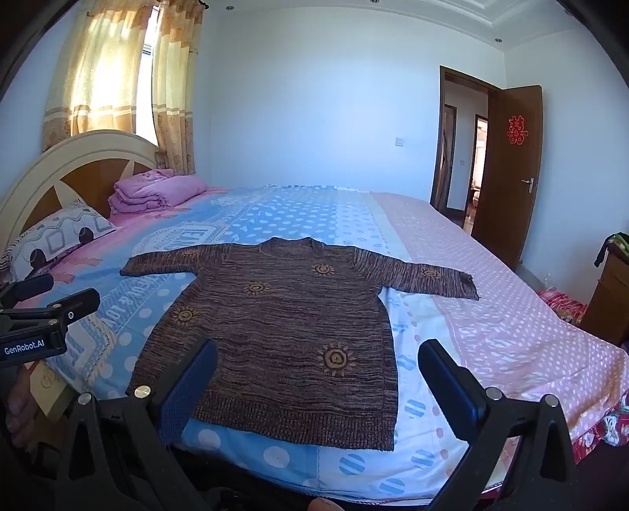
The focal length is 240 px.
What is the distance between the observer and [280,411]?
0.850 feet

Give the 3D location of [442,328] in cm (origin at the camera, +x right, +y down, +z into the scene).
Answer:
(22.3, 10.2, 38.3)

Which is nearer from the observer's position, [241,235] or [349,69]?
[241,235]

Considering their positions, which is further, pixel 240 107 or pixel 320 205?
pixel 240 107

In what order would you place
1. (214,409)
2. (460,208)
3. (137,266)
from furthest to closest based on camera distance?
1. (460,208)
2. (137,266)
3. (214,409)

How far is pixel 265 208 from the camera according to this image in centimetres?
101.7

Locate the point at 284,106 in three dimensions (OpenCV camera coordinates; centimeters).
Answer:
(-34.1, -169.7, 206.7)

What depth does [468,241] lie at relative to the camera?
0.82m

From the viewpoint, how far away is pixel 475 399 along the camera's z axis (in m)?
0.06

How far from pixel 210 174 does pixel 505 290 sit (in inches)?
111.35

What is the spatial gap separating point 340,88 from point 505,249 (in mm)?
2421

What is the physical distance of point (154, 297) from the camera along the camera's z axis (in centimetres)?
42.5

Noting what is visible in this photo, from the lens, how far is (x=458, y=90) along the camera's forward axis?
2.80 metres

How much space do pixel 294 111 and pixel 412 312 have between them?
7.967ft

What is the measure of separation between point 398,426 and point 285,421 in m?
0.14

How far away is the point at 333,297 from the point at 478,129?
483.2 centimetres

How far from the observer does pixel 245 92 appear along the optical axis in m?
1.98

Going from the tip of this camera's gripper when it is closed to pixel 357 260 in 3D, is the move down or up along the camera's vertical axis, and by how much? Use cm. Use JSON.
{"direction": "up", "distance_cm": 6.2}

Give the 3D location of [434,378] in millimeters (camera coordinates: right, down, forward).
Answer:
(50, 46, 87)

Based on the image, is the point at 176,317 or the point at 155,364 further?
the point at 176,317

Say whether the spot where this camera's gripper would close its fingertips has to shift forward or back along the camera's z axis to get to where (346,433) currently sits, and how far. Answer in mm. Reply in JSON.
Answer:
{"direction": "forward", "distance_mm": 111}

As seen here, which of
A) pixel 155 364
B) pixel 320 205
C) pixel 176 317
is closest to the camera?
pixel 155 364

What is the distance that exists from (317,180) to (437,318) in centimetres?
227.4

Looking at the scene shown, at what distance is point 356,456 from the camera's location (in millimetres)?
220

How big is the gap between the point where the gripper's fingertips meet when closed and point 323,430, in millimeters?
188

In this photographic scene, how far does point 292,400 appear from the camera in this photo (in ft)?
0.89

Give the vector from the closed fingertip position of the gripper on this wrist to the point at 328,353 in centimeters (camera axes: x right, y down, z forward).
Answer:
(1.4, 8.3, 20.7)
